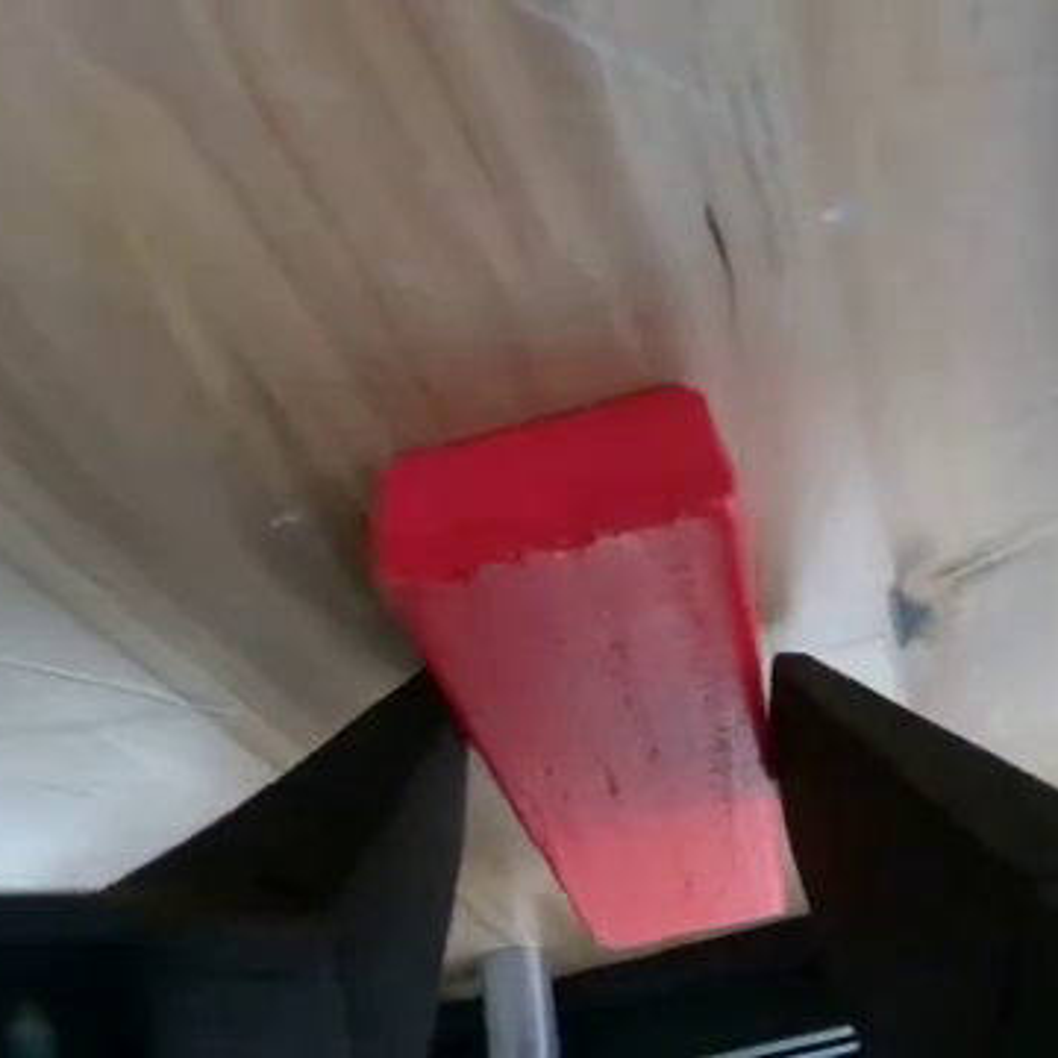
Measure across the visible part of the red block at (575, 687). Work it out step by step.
Physical size ≈ 2.9 cm
Edges: (460, 716), (760, 641)
Apparent size = √((760 - 460)² + (716 - 641)²) = 309 px
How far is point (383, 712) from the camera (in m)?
0.089
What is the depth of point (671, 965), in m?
0.175
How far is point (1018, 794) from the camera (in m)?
0.071
